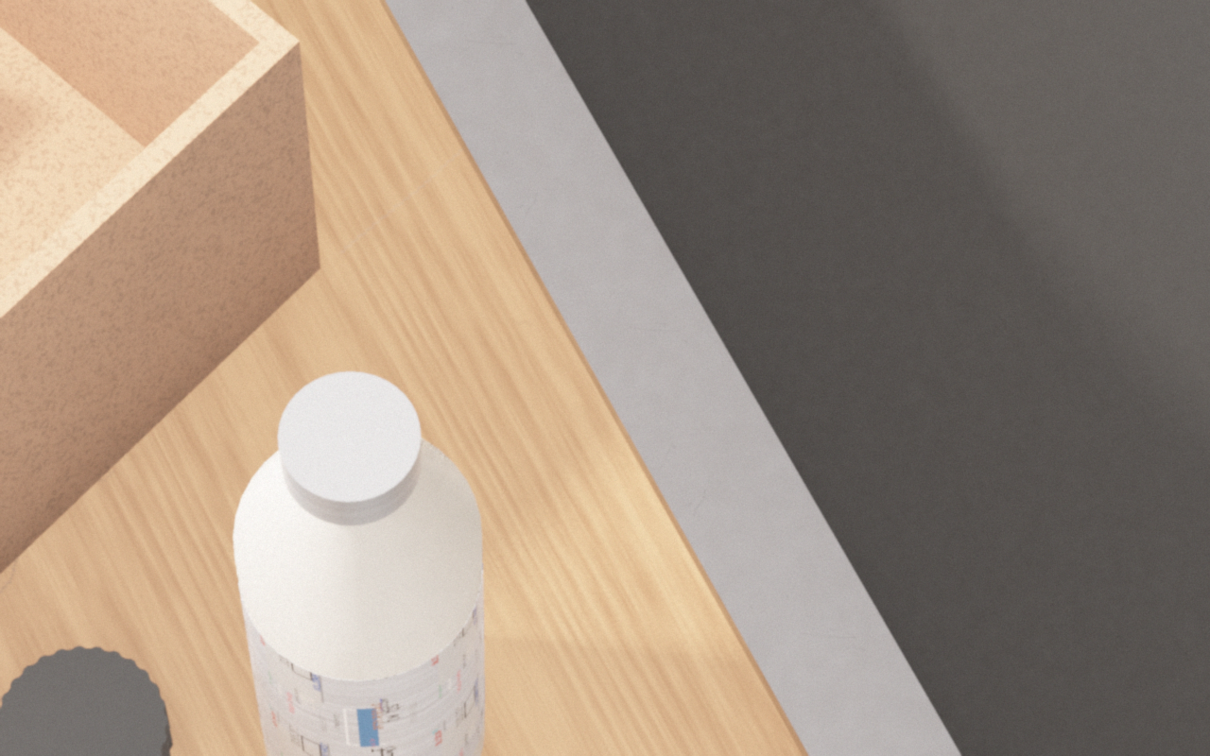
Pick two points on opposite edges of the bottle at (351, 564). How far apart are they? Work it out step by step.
True size ~ 5.4 cm
Edge pixels: (237, 566), (482, 562)
Size in pixels = sqrt((482 - 237)**2 + (566 - 562)**2) = 245 px
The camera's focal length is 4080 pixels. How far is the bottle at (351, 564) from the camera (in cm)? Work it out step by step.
Distance from the camera = focal length * true size / size in pixels = 4080 * 5.4 / 245 = 89.9 cm
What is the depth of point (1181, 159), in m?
1.189
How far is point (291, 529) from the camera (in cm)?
87.7
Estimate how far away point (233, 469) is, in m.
1.047
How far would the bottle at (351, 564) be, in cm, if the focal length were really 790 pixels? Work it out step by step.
Distance from the camera = focal length * true size / size in pixels = 790 * 5.4 / 245 = 17.4 cm
